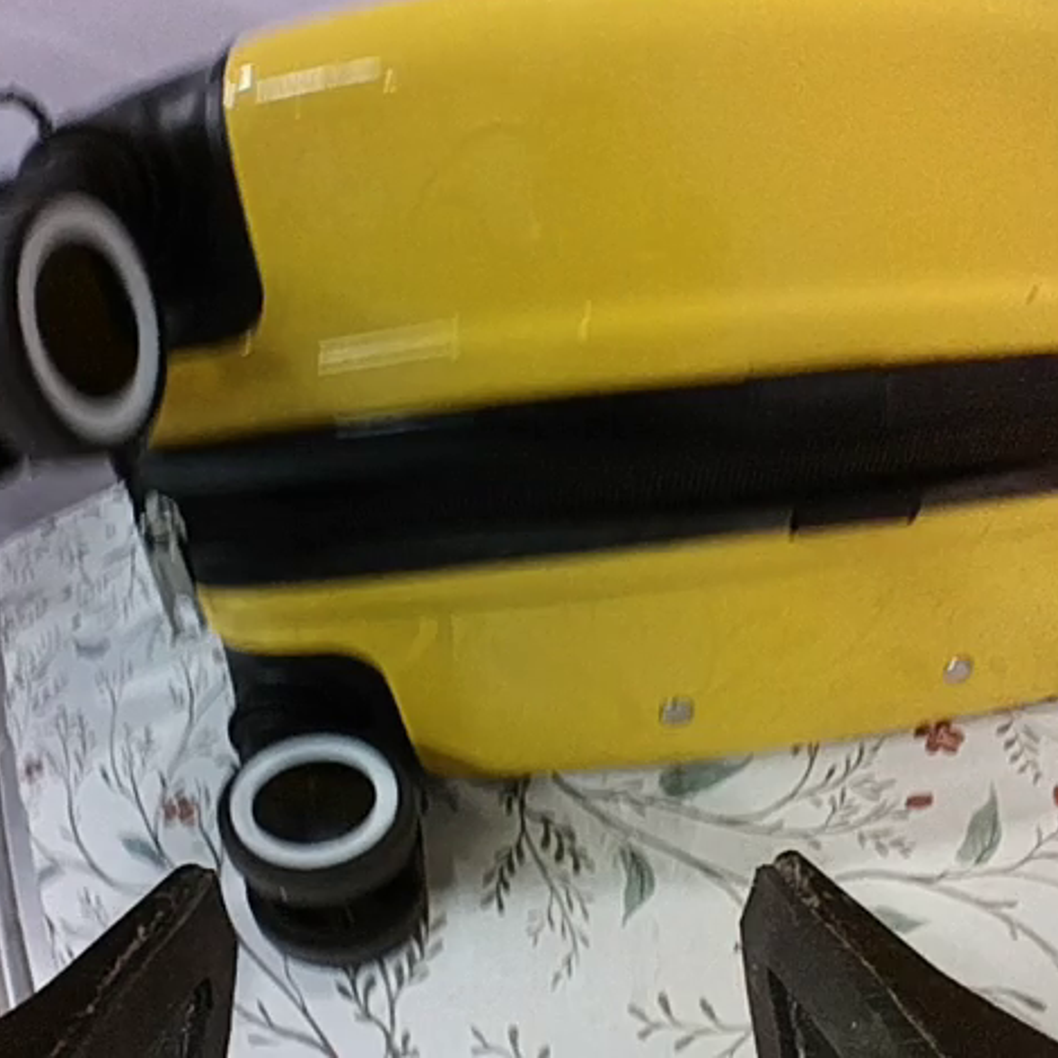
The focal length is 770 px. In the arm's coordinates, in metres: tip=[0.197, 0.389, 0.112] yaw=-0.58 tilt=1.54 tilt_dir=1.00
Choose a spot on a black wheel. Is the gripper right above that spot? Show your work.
Black wheel: at (346, 935)
Spot straight below the gripper: below the image
Gap right in the image ≈ -0.055 m
Gap up in the image ≈ 0.053 m
Image right, in the arm's axes = (cos(yaw), sin(yaw)) = (cos(-0.58), sin(-0.58)) = (0.836, -0.548)
Image up, in the arm's axes = (-sin(yaw), cos(yaw)) = (0.548, 0.836)
Move = gap right · image right + gap up · image up = -0.055 · (0.836, -0.548) + 0.053 · (0.548, 0.836) = (-0.017, 0.074) m
Target = tip + move = (0.197, 0.389) + (-0.017, 0.074) = (0.180, 0.463) m
Length of the move = √((-0.017)² + 0.074²) = 0.076 m
Lined up (within 0.02 m)? 0.076 ≥ 0.02, so no
